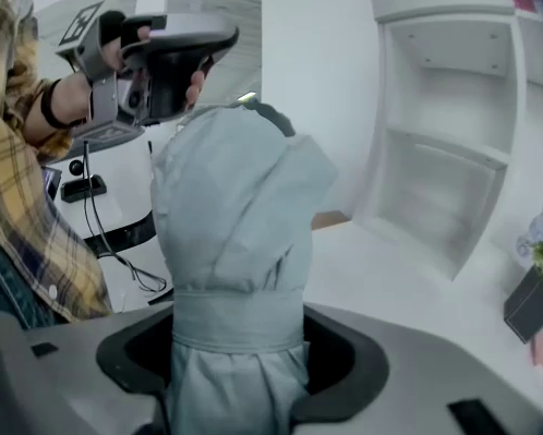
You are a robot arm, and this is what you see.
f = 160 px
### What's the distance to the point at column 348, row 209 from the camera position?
About 71 cm.

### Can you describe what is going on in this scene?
A bundle of pale blue-grey fabric with a band around it is close to the camera, between the dark parts of a gripper. On the left, a person in a plaid shirt is holding a grey and black device. Behind them are white surfaces, an empty white shelf unit and part of a potted plant.

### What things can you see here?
Banded fabric bundle, gripper, person's arm, handheld device, cables, white shelves, potted plant.

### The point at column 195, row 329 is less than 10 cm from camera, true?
Yep.

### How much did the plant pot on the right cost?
I can't tell its price from a photo.

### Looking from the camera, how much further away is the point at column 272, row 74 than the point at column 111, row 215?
About 59 cm.

